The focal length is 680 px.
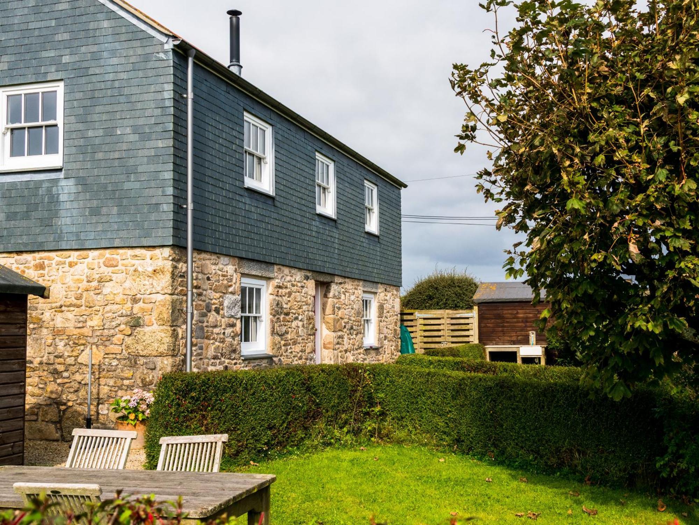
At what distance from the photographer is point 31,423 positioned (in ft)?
35.3

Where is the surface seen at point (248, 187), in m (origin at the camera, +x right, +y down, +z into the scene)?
(-1.88, -1.39, 12.70)

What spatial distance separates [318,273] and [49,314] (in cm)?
620

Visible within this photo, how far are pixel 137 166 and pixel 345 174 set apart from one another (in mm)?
7590

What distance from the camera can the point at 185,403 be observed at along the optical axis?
28.0 feet

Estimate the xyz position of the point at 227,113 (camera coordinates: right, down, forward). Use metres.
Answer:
(-2.19, -2.66, 12.20)

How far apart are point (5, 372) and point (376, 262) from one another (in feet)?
40.7

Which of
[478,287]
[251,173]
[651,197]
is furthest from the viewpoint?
[478,287]

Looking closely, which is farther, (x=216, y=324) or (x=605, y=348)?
(x=216, y=324)

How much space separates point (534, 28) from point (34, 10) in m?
8.75

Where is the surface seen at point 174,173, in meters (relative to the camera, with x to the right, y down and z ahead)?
(-2.70, -1.38, 10.52)

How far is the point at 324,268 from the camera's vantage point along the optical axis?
1570cm

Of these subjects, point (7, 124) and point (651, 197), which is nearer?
point (651, 197)

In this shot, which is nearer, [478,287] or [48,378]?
[48,378]

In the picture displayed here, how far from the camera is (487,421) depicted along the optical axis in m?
9.46

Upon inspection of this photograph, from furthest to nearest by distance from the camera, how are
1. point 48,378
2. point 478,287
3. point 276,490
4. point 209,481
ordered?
point 478,287, point 48,378, point 276,490, point 209,481

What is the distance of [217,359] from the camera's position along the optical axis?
37.3 ft

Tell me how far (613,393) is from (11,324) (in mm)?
6415

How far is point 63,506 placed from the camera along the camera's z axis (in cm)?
349

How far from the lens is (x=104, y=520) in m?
4.04

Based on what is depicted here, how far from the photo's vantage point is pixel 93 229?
10.7 metres

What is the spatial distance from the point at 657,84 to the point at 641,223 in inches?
52.4

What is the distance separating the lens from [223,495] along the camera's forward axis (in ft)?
13.5
